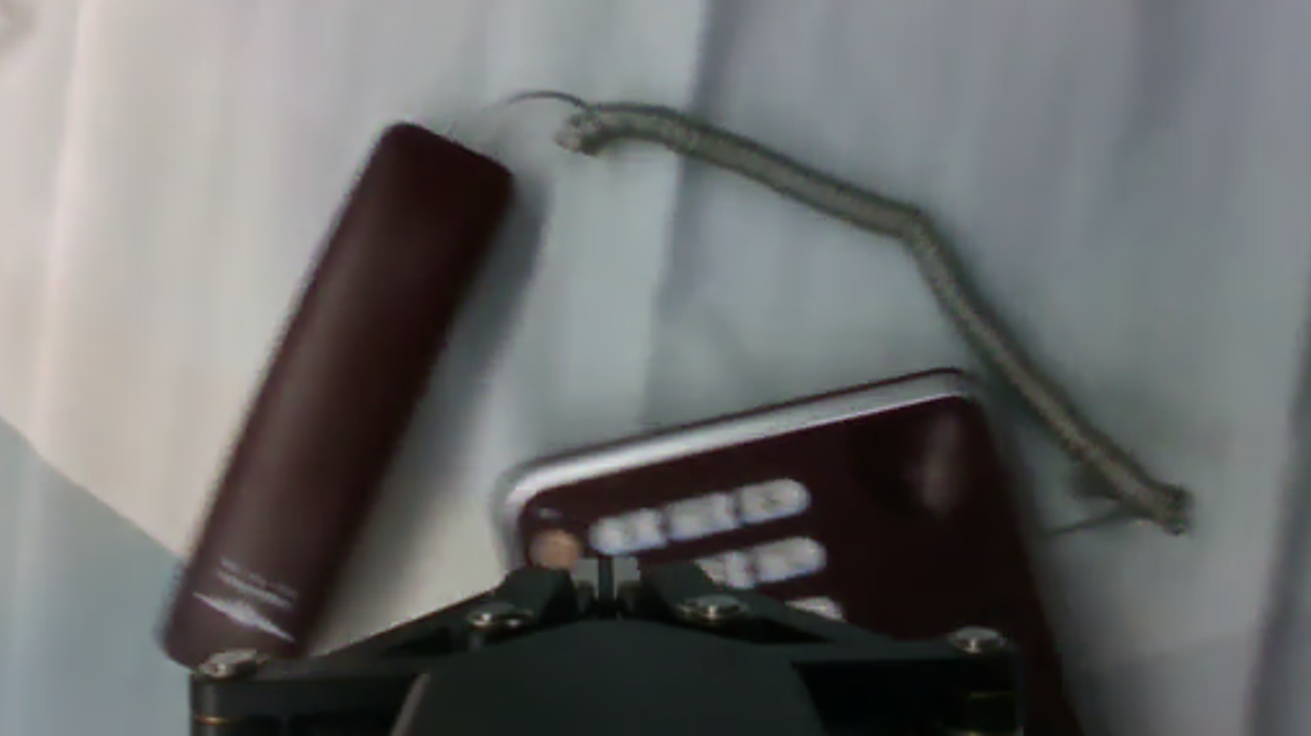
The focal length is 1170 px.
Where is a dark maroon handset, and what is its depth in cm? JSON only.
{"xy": [402, 255], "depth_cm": 36.5}
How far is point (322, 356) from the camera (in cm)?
36.1
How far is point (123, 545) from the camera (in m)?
0.396
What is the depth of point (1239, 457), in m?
0.394
